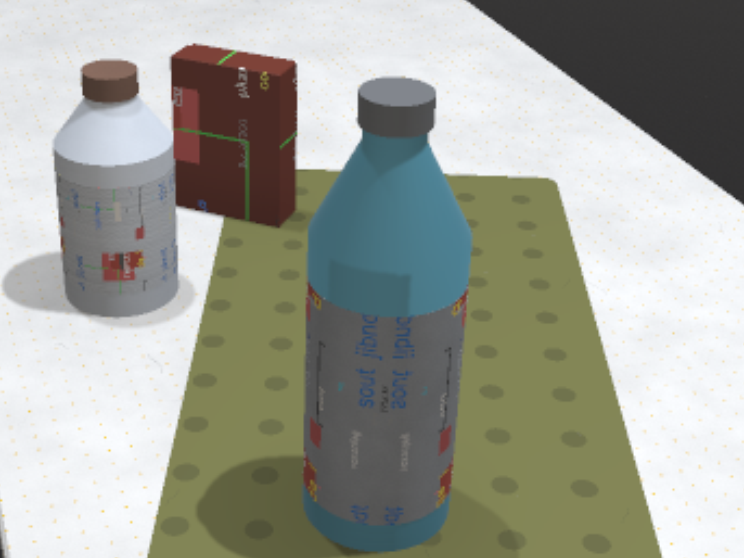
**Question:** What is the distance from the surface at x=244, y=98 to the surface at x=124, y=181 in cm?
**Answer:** 12.9cm

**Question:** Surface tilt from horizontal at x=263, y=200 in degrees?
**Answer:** 90 deg

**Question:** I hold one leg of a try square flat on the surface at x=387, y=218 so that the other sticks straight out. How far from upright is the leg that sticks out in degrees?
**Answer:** 63 deg

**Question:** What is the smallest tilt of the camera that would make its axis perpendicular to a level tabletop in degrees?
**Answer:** 60 deg

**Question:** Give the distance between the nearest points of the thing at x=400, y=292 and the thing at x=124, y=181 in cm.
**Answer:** 16.7cm

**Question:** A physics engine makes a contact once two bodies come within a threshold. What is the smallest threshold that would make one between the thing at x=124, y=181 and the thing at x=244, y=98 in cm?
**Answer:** 7.1cm

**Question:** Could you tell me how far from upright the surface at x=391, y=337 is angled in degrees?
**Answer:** 0 deg

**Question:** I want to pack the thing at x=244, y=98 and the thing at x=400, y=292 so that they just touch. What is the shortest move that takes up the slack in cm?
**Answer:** 23.3cm

